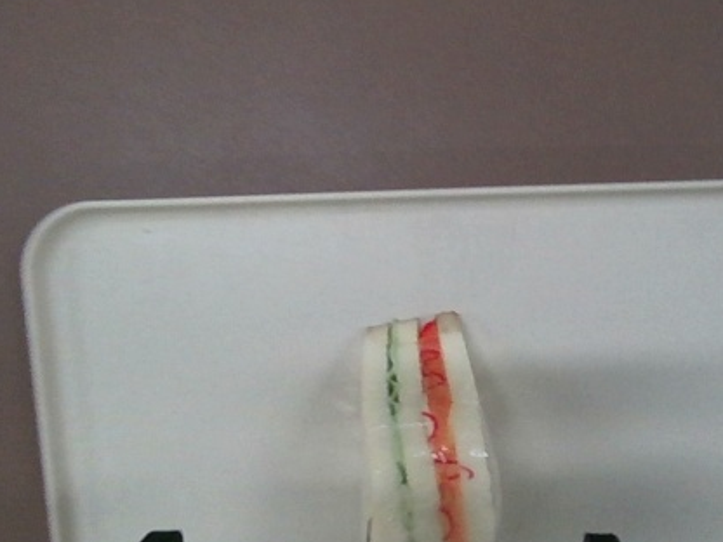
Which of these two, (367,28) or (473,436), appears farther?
(367,28)

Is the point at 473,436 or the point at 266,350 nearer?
the point at 473,436

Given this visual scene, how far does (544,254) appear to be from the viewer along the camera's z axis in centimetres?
32.0

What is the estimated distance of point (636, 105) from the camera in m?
0.32

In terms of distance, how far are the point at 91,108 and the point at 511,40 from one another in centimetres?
19.8

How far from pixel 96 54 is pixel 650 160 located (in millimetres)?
264

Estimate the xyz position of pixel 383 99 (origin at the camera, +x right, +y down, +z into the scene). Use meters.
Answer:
(0.011, -0.080, 0.324)

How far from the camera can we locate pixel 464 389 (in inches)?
11.11

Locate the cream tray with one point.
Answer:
(192,353)

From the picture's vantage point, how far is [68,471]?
1.101 ft

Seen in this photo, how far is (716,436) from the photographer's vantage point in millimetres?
317

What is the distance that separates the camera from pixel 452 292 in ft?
1.06

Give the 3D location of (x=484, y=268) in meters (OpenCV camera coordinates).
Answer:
(0.059, -0.001, 0.322)

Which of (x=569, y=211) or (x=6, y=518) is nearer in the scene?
(x=569, y=211)

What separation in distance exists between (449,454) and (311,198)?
5.36 inches

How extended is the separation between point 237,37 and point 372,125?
0.241 ft

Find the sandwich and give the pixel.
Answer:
(426, 483)

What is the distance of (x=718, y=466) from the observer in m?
0.32

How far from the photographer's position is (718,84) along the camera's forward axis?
0.31m
